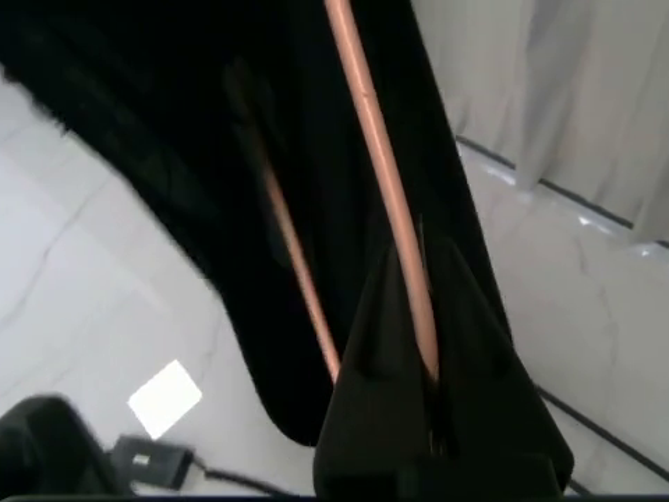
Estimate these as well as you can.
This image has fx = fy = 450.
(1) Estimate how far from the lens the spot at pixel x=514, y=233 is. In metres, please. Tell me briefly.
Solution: Approximately 1.38m.
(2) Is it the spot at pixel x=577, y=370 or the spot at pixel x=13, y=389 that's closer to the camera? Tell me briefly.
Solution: Should be the spot at pixel x=577, y=370.
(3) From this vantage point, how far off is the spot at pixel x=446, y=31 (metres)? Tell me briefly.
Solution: The spot at pixel x=446, y=31 sits about 1.34m away.
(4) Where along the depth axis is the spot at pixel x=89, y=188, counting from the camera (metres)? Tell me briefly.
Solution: Roughly 1.90m.
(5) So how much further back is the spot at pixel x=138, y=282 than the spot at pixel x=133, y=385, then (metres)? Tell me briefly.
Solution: That's about 0.22m.
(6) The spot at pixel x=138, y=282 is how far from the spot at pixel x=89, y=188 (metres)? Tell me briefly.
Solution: approx 0.58m
